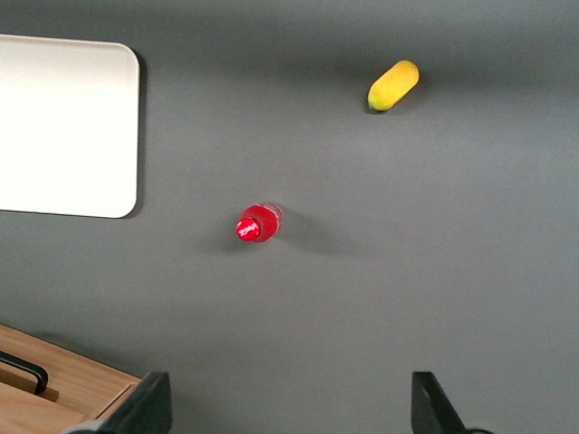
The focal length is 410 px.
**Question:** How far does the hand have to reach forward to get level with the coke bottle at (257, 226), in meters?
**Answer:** 0.327 meters.

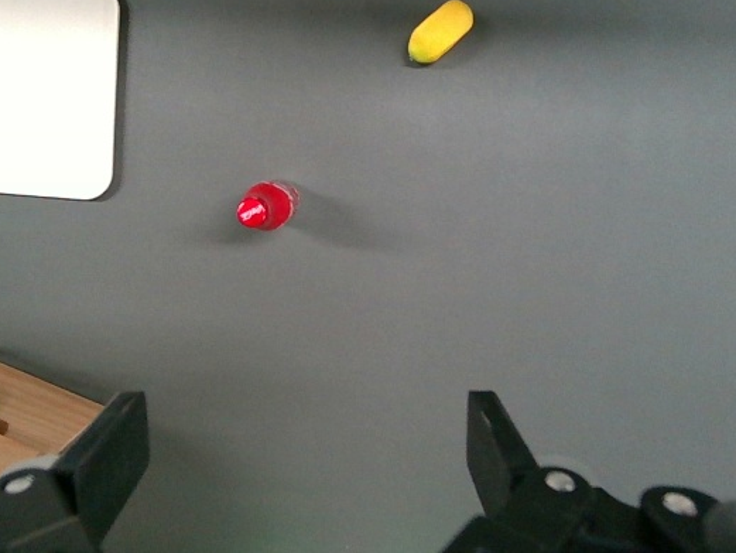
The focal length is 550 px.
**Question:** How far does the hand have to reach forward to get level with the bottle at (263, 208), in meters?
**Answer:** 0.347 meters.

